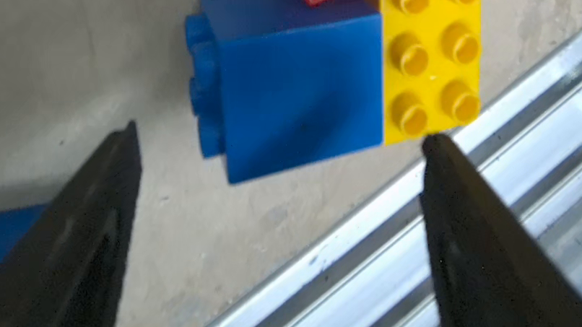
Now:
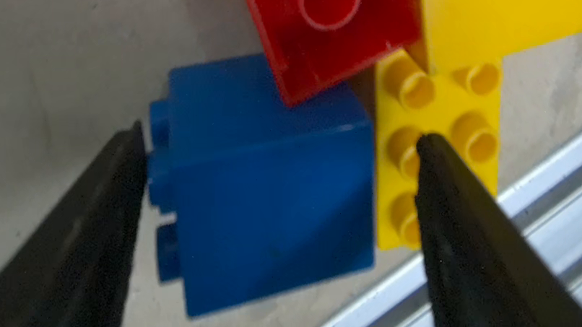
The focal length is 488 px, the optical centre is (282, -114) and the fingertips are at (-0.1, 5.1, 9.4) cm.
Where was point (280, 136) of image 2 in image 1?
[307, 25]
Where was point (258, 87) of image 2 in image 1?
[279, 0]
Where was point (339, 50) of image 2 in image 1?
out of view
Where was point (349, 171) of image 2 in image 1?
[361, 59]
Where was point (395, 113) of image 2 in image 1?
[397, 19]
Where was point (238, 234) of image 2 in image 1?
[273, 110]
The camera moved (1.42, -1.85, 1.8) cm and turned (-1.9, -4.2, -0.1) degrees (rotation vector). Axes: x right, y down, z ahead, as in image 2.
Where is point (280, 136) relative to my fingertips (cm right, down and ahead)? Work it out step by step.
In image 1: (307, 25)
Lens distortion: small
Without the rotation = (307, 25) rotated by (1.9, 4.2, 0.1) degrees = (342, 9)
Parallax in y = 9 - 136 = -127 px
Pixels from centre = 9 - (-114) = 123 px
Depth = (focal length * move down - pixels from centre * move ahead) / parallax = (488 * (-1.85) - 123 * 1.8) / (-127) = (-902.8 - 221.4) / (-127) = -1124.2 / (-127) = 8.9 cm
Right of the camera: about 0.0 cm
Down from the camera: about 4.2 cm
From the fingertips = (right, down, depth) - fingertips = (0.0, 4.2, 8.9) - (-0.1, 5.1, 9.4) = (0.1, -0.9, -0.5) cm
Would closing now pinch that exact spot? maybe
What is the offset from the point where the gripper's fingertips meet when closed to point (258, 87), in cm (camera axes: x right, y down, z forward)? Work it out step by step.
In image 1: (279, 0)
Lens distortion: small
Without the rotation = (279, 0) rotated by (1.9, 4.2, 0.1) degrees = (315, -17)
Parallax in y = -17 - 87 = -104 px
Pixels from centre = -17 - (-114) = 97 px
Depth = (focal length * move down - pixels from centre * move ahead) / parallax = (488 * (-1.85) - 97 * 1.8) / (-104) = (-902.8 - 174.6) / (-104) = -1077.4 / (-104) = 10.4 cm
Right of the camera: about -0.5 cm
Down from the camera: about 4.0 cm
From the fingertips = (right, down, depth) - fingertips = (-0.5, 4.0, 10.4) - (-0.1, 5.1, 9.4) = (-0.4, -1.1, 1.0) cm
Would closing now pinch that exact spot? maybe
